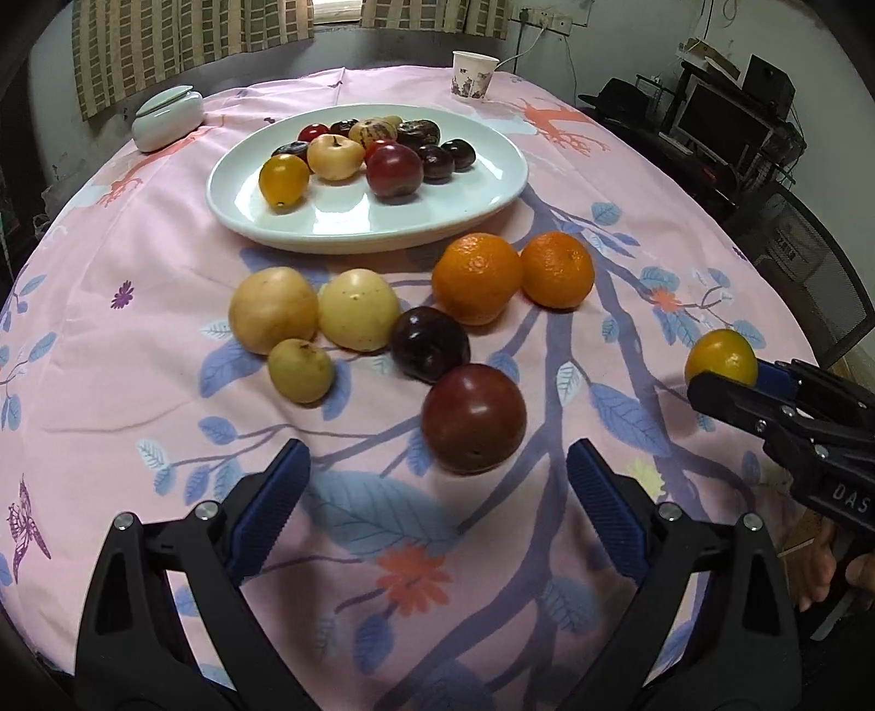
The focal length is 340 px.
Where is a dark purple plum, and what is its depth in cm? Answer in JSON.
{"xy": [430, 344], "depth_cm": 13.6}
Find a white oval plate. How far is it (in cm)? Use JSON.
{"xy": [356, 218], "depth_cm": 21.0}
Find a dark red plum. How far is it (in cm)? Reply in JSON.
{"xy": [472, 418], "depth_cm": 10.9}
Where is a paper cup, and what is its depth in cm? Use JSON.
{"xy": [472, 76], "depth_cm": 38.0}
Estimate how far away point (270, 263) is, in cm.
18.3
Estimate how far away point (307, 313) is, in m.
0.142
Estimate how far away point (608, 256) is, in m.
0.219
